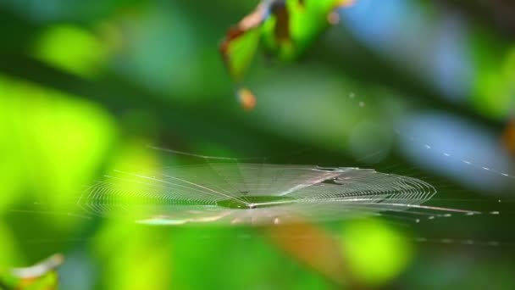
**how far away is pixel (335, 52) from the spiral web thread near (254, 192)
Give it in mm. Digits only.**
88

**Pixel (479, 63): more than 310 millimetres from the lens or not? Reply YES or NO.**
YES

**Please report the distance between the lens and the spiral web thread near (254, 192). Give it in mm. Digits only.**
435

